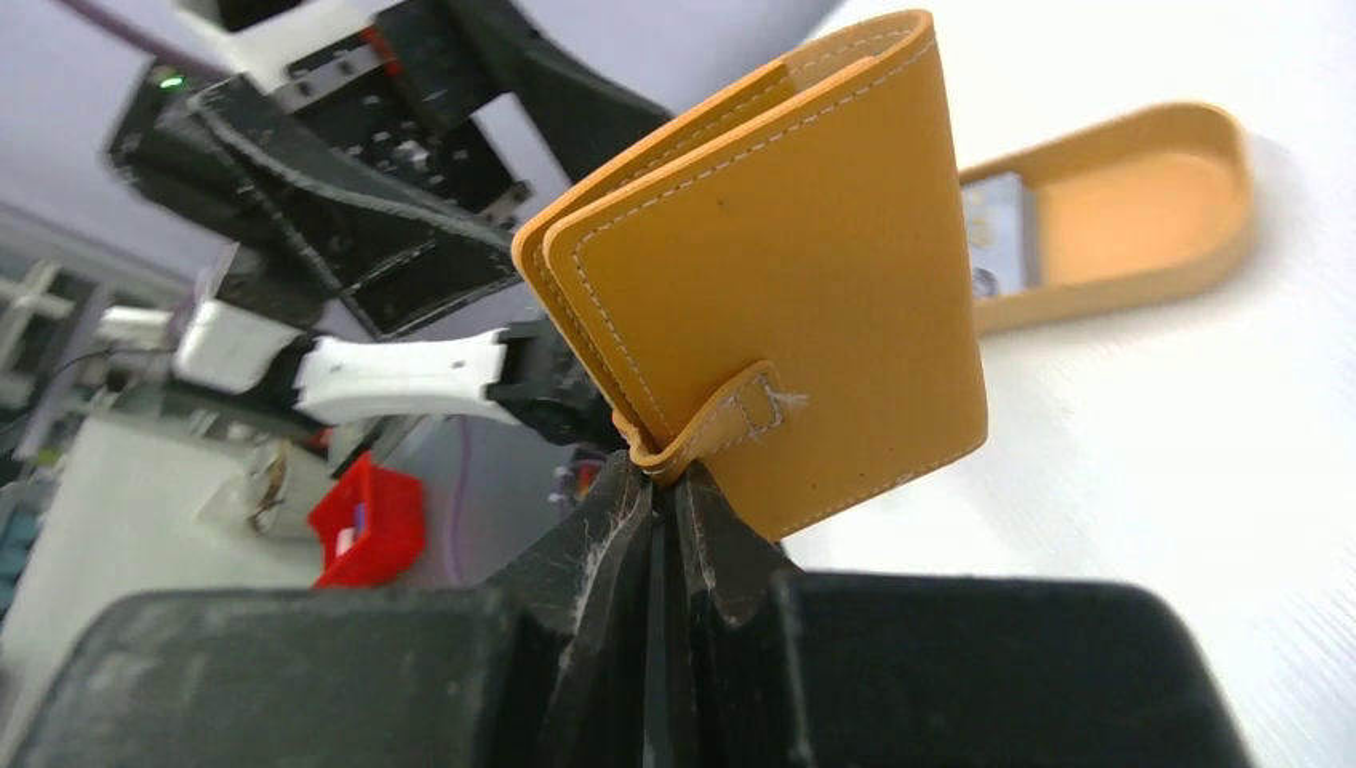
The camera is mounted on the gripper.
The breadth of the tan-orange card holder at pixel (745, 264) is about 2.8 inches.
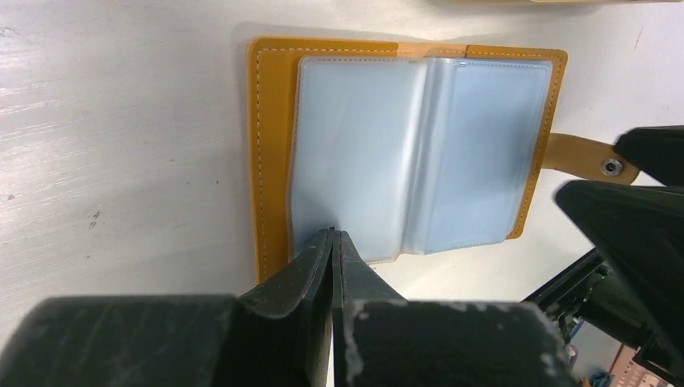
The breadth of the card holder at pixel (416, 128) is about 3.6 inches.
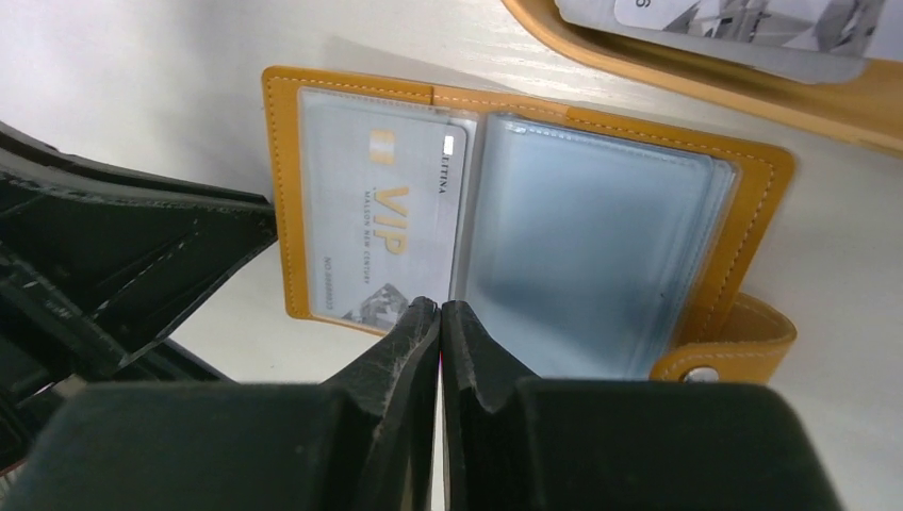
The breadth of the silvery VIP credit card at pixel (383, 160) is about 2.2 inches.
